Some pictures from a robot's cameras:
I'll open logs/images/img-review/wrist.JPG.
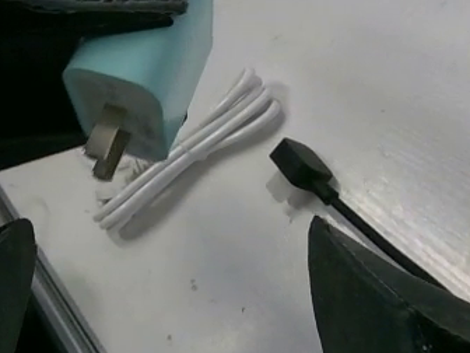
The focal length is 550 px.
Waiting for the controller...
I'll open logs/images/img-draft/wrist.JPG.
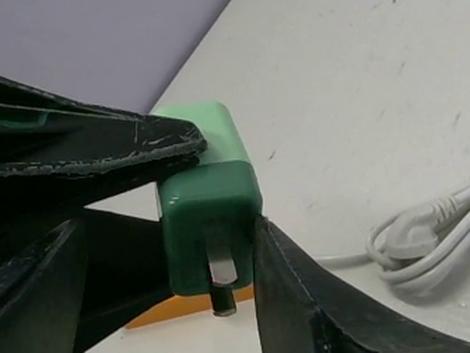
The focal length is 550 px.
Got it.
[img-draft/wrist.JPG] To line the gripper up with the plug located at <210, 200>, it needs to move 0.5 inches right.
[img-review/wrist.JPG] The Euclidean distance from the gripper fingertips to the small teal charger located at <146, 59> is 1.9 inches.
